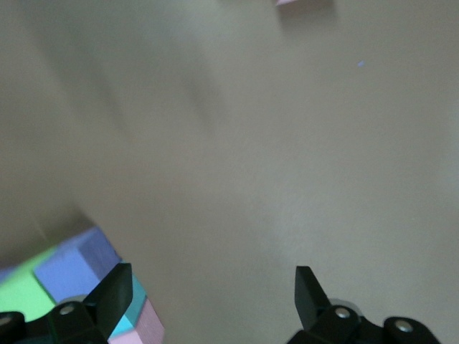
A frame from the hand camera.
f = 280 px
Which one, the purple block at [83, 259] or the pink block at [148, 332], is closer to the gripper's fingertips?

the purple block

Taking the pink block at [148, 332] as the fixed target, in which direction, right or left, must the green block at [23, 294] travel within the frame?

right

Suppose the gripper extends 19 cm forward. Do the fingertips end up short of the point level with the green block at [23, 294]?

no

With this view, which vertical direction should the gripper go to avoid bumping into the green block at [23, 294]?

up

